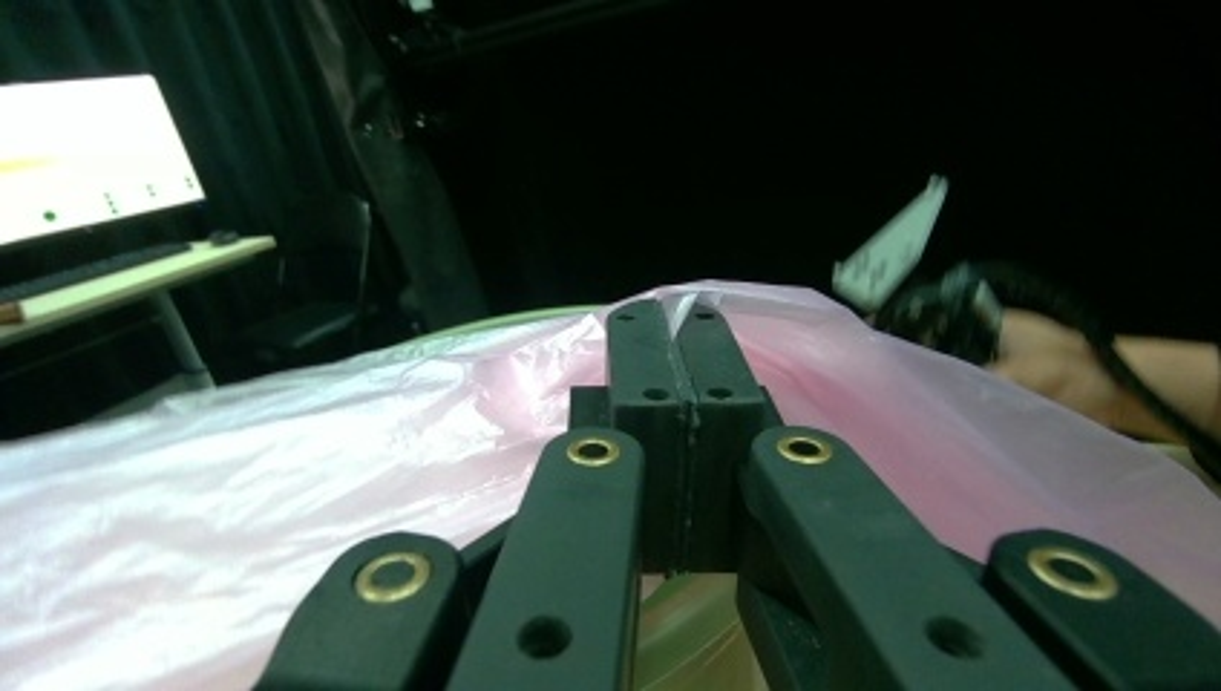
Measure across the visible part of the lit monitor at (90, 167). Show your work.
True size: about 33.9 cm
Endpoints: (70, 82), (103, 222)
Size in the image = sqrt((103 - 70)^2 + (222 - 82)^2) = 144 px
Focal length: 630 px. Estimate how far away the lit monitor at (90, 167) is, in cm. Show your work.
Depth = focal length * true size / size in the image = 630 * 33.9 / 144 = 148.3 cm
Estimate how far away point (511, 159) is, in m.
1.315
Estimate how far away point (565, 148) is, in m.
1.231
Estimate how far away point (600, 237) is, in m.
1.299
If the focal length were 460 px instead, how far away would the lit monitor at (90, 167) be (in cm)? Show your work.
Depth = focal length * true size / size in the image = 460 * 33.9 / 144 = 108.3 cm
